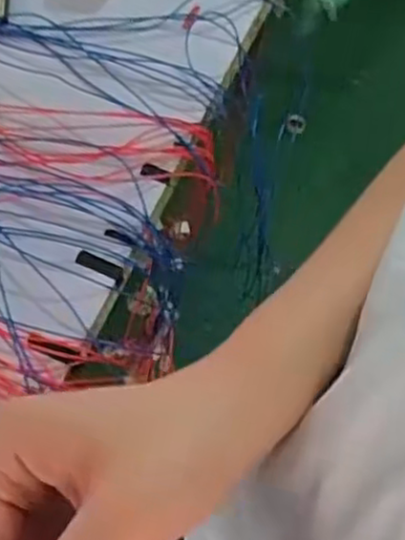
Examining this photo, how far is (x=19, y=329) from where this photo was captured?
0.63 m

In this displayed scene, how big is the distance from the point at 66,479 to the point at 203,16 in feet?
2.27

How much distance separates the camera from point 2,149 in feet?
2.37

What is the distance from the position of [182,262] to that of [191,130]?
1.025ft

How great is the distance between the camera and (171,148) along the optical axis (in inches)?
29.14

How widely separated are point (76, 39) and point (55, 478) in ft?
2.17

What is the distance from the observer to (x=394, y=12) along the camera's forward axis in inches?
72.22

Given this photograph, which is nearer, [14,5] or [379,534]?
[379,534]

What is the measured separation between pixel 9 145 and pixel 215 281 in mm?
422

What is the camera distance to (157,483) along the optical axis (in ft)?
0.71

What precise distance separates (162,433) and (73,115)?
57.8 centimetres

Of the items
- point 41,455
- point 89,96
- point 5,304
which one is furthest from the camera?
point 89,96

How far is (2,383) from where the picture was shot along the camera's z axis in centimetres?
61.1

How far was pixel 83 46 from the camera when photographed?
782mm

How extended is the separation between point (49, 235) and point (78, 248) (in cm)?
3.2

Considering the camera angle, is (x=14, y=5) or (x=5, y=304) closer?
(x=5, y=304)

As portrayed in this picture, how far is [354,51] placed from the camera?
72.09 inches

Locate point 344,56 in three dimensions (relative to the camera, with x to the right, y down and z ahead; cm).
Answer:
(35.6, -54.0, 181.6)

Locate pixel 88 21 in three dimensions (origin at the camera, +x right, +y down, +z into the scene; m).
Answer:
(-0.131, -0.284, 0.795)

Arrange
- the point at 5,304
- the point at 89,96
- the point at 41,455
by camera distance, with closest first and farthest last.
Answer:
the point at 41,455 < the point at 5,304 < the point at 89,96

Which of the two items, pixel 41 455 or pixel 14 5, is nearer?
pixel 41 455

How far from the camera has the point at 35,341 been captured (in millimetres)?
638

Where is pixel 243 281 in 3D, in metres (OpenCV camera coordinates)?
(0.059, 0.018, 1.053)
